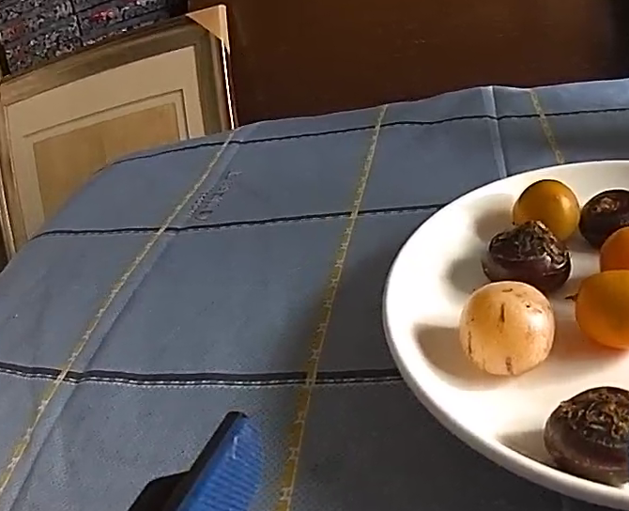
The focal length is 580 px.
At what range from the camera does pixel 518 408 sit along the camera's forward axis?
0.216 meters

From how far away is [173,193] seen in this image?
513mm

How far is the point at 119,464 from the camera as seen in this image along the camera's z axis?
25.1cm

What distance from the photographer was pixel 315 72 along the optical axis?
1.145 metres

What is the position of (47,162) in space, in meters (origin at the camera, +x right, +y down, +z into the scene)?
(-0.630, -0.213, 1.232)

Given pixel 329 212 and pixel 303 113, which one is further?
pixel 303 113

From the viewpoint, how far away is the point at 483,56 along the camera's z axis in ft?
3.529

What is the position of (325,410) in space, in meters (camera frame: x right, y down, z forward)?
(0.003, 0.069, 0.254)

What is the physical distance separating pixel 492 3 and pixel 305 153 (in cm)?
73.3

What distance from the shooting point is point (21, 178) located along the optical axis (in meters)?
1.254

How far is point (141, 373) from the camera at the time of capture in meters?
0.305

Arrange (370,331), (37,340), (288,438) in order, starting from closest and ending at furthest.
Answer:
(288,438) → (370,331) → (37,340)

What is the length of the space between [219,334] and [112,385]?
0.223ft

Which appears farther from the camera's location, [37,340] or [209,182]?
[209,182]

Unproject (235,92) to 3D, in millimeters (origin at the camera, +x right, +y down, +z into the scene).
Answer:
(-176, -338, 1180)

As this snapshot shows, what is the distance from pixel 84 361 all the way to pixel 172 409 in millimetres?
85

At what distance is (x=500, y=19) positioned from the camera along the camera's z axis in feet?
3.410

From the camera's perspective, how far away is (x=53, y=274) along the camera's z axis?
42.6cm

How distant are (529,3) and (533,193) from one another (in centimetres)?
90.5

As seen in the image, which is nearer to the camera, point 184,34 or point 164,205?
point 164,205

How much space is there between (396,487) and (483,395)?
0.171ft

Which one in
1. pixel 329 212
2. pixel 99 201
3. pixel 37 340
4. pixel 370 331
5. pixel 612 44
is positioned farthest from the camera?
pixel 612 44

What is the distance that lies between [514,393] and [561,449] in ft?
0.179
